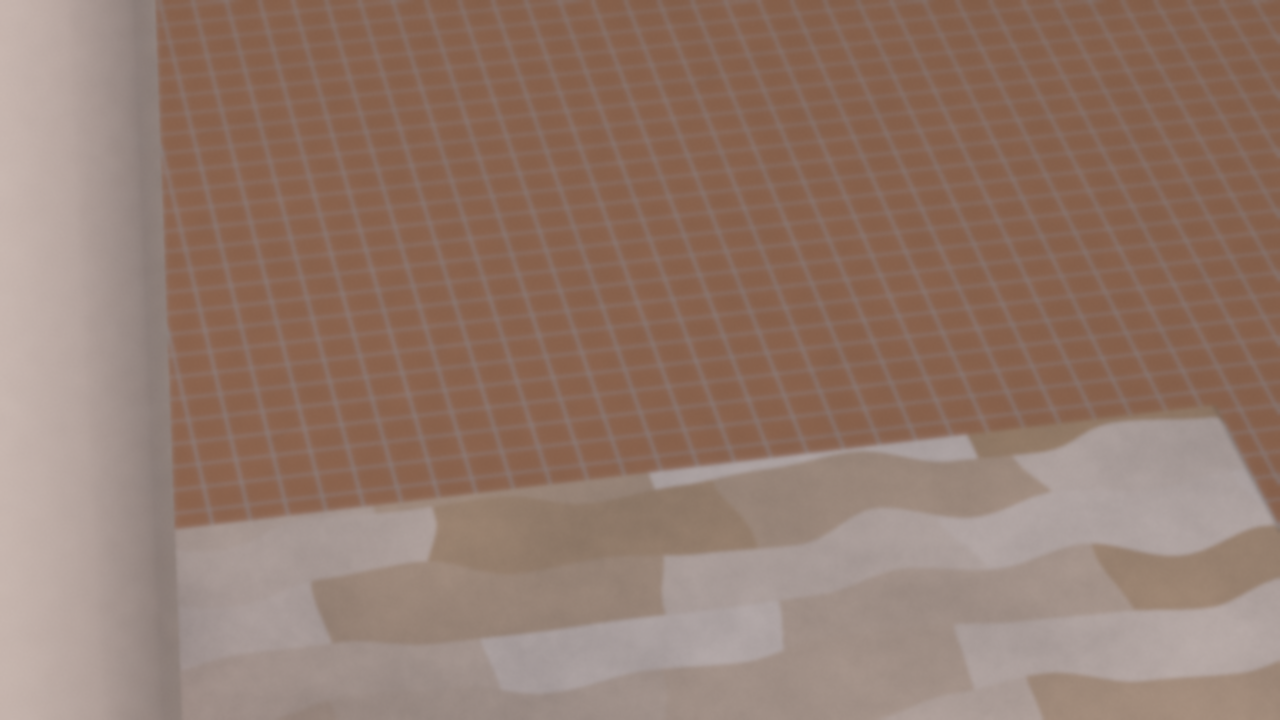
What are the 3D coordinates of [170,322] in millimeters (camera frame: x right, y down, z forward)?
(-254, -20, 2535)

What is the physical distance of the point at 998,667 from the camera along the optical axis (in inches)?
44.45

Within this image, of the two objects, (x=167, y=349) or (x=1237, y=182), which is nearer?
(x=167, y=349)

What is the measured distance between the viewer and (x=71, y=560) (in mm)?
686

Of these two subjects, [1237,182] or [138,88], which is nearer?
[138,88]

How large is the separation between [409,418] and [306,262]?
156 millimetres

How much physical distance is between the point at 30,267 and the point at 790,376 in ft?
6.09

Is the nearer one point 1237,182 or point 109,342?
point 109,342

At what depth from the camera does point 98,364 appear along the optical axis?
0.67 metres

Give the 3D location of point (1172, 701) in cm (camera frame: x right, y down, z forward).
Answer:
(12.7, 8.2, 112.0)

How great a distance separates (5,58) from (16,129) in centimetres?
1.2

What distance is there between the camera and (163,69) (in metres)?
2.74

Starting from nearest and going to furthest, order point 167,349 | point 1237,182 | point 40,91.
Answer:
1. point 40,91
2. point 167,349
3. point 1237,182

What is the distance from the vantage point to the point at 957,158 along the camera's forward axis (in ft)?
8.78

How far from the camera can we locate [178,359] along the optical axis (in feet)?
8.23

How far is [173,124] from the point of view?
2693 mm

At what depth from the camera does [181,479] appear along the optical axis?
2423 millimetres

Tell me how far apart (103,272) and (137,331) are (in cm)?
1.6

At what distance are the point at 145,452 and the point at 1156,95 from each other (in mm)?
2083

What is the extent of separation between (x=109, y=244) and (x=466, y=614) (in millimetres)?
487

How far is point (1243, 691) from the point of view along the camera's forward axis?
1.12 meters

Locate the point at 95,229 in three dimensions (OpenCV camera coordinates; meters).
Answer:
(-0.076, -0.018, 0.658)

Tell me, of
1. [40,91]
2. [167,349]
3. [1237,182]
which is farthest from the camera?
[1237,182]
